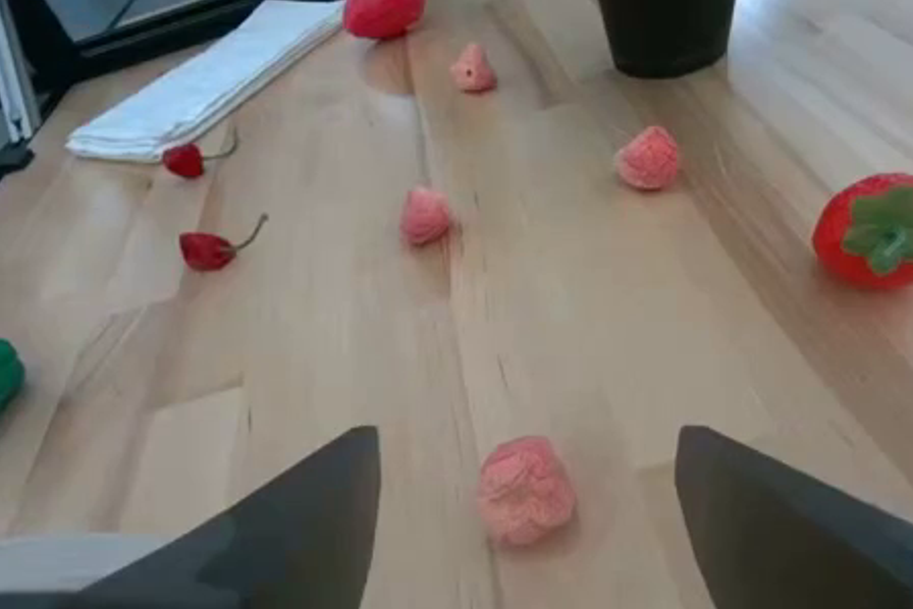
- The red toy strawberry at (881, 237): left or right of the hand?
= right
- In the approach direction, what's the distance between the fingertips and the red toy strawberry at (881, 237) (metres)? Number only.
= 0.111
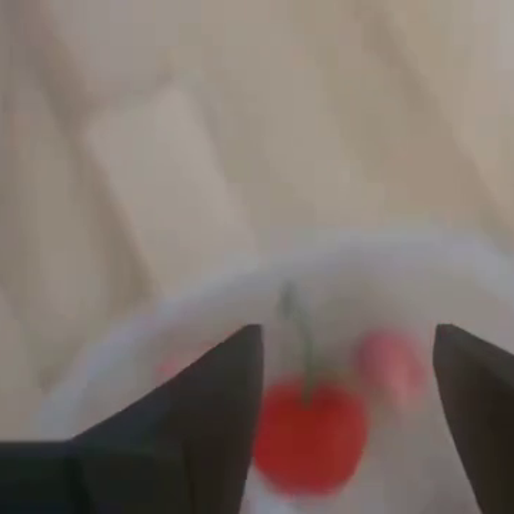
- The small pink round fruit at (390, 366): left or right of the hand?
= right
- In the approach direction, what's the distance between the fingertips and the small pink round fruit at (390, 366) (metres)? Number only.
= 0.062
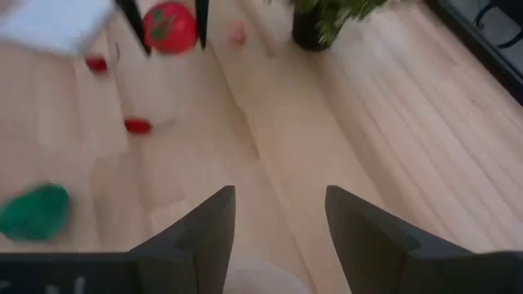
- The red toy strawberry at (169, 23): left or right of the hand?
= left
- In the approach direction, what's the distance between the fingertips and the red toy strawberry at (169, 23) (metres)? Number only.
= 0.150
